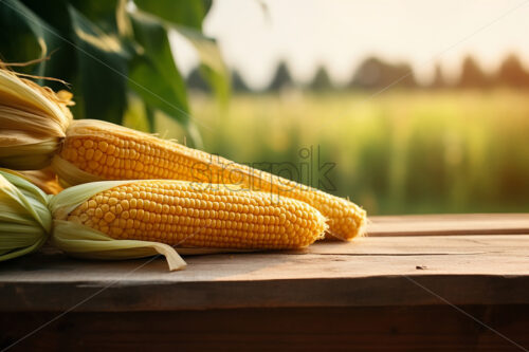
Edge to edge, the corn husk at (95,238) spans 1.8 in.
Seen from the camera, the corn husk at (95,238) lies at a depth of 12.8 in.
